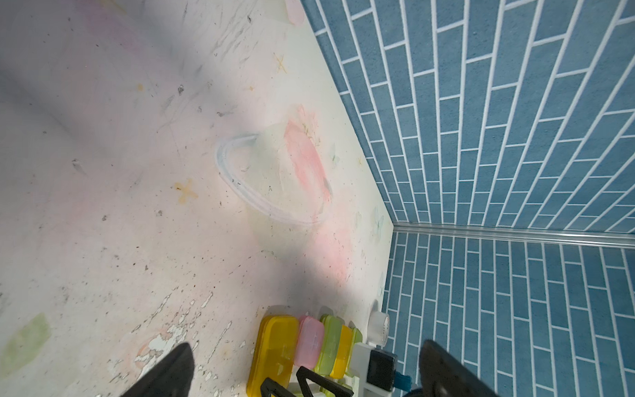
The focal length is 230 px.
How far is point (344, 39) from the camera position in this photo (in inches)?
17.28

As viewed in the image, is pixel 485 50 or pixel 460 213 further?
pixel 460 213

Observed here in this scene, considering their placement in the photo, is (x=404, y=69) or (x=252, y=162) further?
(x=404, y=69)

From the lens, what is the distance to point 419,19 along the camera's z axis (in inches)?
15.33

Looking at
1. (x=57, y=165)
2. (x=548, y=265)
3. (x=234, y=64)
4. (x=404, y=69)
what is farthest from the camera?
(x=548, y=265)

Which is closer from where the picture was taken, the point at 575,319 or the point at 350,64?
the point at 350,64

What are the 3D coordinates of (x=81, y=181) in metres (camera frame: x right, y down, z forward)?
(-0.161, -0.011, 0.149)

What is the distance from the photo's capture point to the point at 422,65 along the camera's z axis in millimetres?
447

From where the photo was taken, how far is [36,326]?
128mm

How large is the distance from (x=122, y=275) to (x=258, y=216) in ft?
0.49

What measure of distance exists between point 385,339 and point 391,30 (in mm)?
770

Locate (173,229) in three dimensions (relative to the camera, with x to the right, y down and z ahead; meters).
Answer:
(-0.131, 0.027, 0.201)

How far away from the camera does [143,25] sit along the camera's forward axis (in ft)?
0.61

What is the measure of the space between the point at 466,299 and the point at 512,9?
0.77 m

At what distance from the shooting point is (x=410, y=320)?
83.6 cm

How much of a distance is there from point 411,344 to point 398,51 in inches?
32.88

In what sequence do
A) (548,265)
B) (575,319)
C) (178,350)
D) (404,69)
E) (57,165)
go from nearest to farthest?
(178,350)
(57,165)
(404,69)
(575,319)
(548,265)

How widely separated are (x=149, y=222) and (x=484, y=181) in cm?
77.0

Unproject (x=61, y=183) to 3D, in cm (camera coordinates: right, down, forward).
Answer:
(-16.6, -0.9, 14.1)

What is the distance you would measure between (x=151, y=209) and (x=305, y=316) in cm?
29.9

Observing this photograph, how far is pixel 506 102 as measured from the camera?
18.31 inches

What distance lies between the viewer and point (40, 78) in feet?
0.45

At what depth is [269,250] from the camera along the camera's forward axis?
31.3 centimetres
